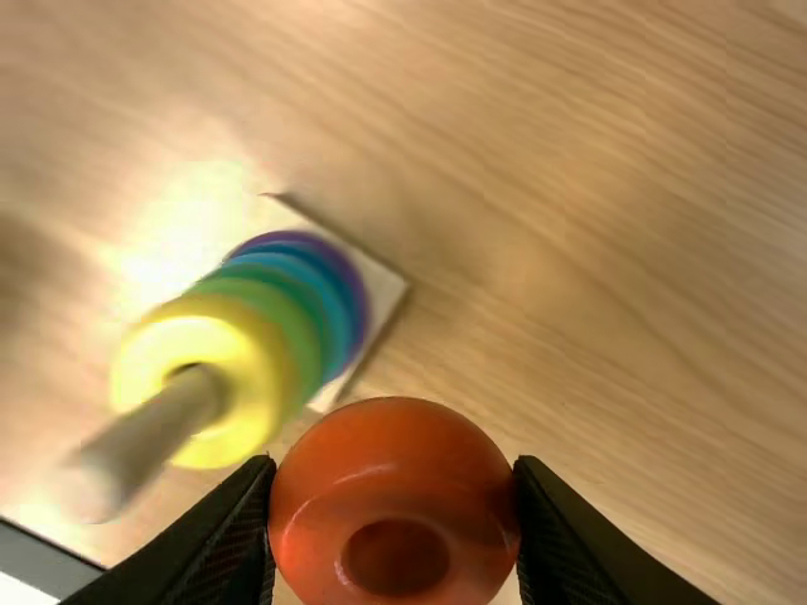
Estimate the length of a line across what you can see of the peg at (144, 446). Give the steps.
Actual size ~ 1.4 cm
Opposite edges: (118, 418), (163, 466)
Size in pixels = sqrt((163 - 118)**2 + (466 - 418)**2) = 66 px
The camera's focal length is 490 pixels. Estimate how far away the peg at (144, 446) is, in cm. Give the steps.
Depth = focal length * actual size / size in pixels = 490 * 1.4 / 66 = 10.4 cm
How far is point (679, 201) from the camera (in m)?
0.253
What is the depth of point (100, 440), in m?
0.093
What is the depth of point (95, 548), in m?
0.299
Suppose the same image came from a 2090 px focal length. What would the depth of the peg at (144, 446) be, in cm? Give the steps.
Depth = focal length * actual size / size in pixels = 2090 * 1.4 / 66 = 44.3 cm
